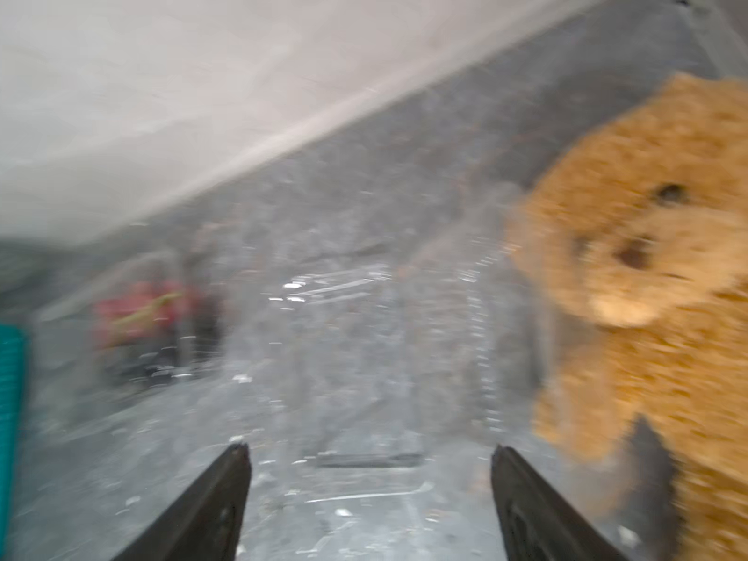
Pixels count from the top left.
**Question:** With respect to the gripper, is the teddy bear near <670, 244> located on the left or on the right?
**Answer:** Right.

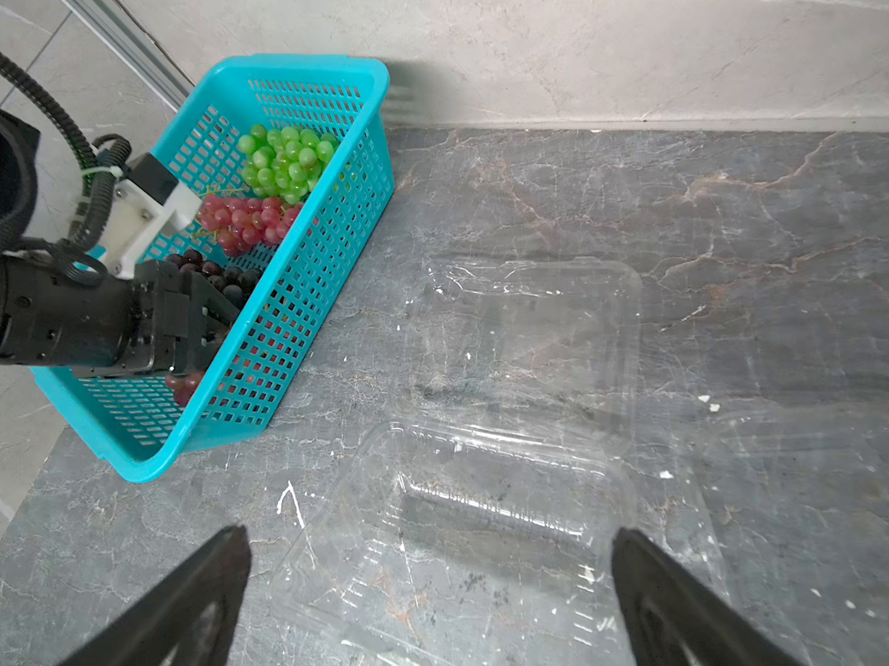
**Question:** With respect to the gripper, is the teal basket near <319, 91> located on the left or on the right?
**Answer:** Left.

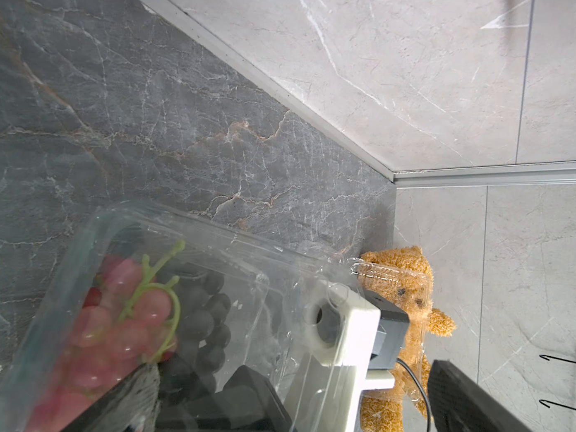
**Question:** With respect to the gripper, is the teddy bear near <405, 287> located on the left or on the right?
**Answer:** Right.

